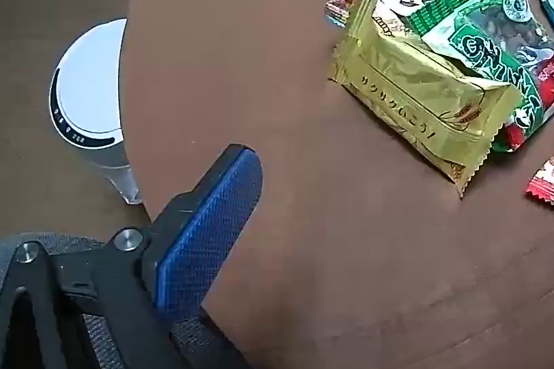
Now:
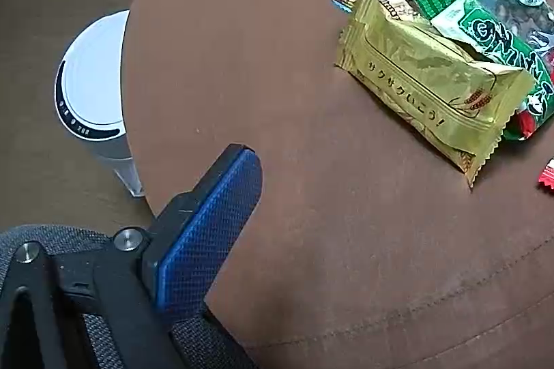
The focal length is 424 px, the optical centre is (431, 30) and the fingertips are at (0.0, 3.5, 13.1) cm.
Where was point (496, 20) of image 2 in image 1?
[485, 36]
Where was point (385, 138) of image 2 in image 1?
[377, 150]
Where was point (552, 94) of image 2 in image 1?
[539, 107]
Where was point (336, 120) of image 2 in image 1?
[328, 132]
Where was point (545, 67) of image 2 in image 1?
[532, 81]
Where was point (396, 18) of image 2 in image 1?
[388, 34]
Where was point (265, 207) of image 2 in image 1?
[261, 213]
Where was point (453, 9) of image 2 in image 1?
[443, 25]
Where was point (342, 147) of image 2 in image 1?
[334, 158]
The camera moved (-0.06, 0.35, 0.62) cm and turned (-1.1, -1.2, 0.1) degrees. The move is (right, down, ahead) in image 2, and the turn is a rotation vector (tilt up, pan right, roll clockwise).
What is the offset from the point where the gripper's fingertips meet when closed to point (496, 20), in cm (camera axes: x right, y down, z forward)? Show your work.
Same point in image 1: (485, 36)
Lens distortion: small
Without the rotation = (485, 36) rotated by (1.1, 1.2, -0.1) degrees = (494, 28)
Shift in y = 28 - 20 = 8 px, too small to triangulate
Depth by eye: about 19.1 cm
Right of the camera = (x - centre x) * depth / focal length = (496 - 431) * 19.1 / 424 = 2.9 cm
Down from the camera = (y - centre y) * depth / focal length = (20 - 30) * 19.1 / 424 = -0.5 cm
Offset = (right, down, depth) - fingertips = (2.9, -0.5, 19.1) - (0.0, 3.5, 13.1) = (2.9, -4.0, 6.0) cm
If I closed now, would that point be between the fingertips? no
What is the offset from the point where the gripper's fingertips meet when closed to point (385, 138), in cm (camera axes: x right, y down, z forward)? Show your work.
Same point in image 1: (377, 150)
Lens distortion: small
Without the rotation = (377, 150) rotated by (1.1, 1.2, -0.1) degrees = (386, 141)
Shift in y = 141 - 138 = 3 px, too small to triangulate
Depth by eye: about 19.4 cm
Right of the camera: about -2.2 cm
Down from the camera: about 5.1 cm
Offset = (right, down, depth) - fingertips = (-2.2, 5.1, 19.4) - (0.0, 3.5, 13.1) = (-2.2, 1.6, 6.3) cm
If I closed now, would that point be between the fingertips? no
